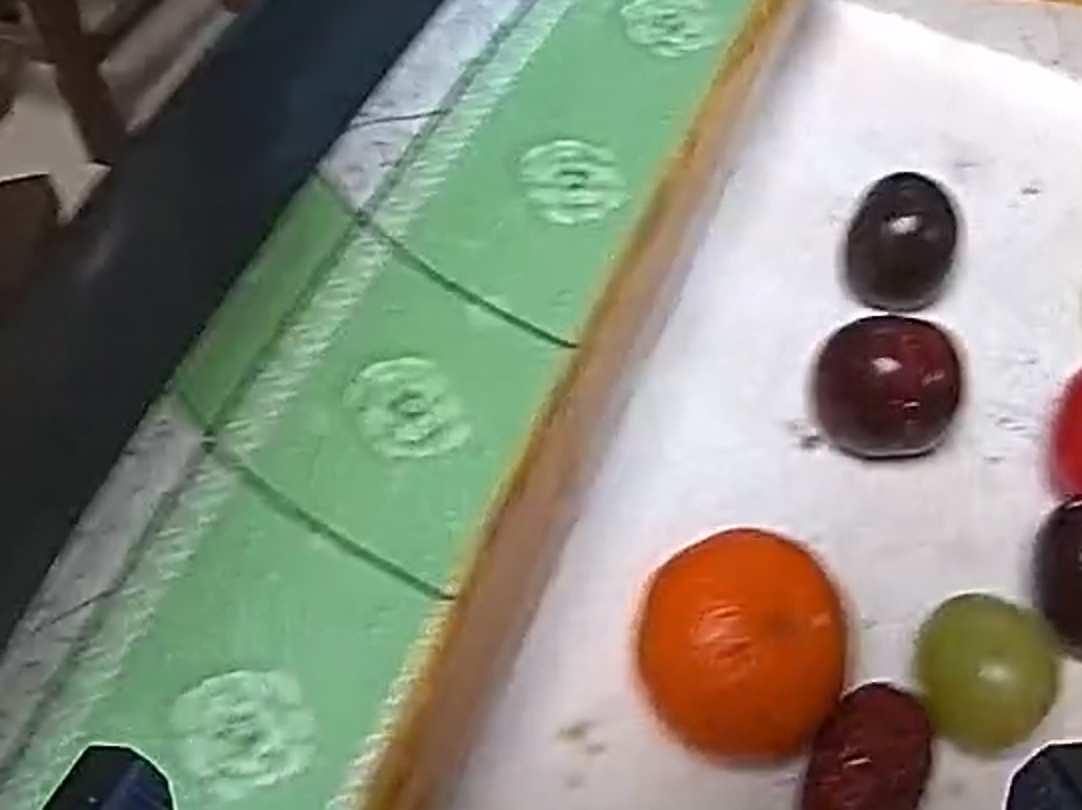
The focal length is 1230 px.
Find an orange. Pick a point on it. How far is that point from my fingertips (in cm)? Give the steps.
Where the fingertips would meet: pixel (585, 748), depth: about 13.1 cm
Orange: pixel (743, 629), depth: about 18.4 cm
Forward = object depth - fingertip depth = 18.4 - 13.1 = 5.3 cm
Right of the fingertips: about 2.4 cm
Down from the fingertips: about -0.4 cm
Total distance = sqrt(forward^2 + right^2 + down^2) = sqrt(5.3^2 + 2.4^2 + (-0.4)^2) = 5.8 cm
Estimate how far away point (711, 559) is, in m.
0.191
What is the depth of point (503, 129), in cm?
26.5
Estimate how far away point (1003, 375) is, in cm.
24.3
